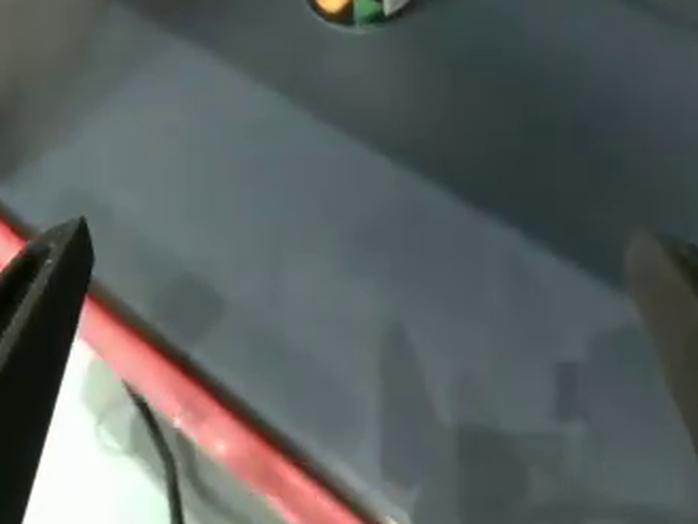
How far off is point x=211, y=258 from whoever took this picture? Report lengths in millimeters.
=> Approximately 367 mm
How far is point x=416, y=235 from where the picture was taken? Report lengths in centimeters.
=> Approximately 36.0 cm
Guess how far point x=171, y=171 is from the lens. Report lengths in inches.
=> Approximately 15.5 in
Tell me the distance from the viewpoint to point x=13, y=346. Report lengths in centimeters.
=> Approximately 8.9 cm
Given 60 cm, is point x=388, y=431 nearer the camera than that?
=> Yes
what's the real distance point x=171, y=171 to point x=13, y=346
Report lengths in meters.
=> Approximately 0.316 m
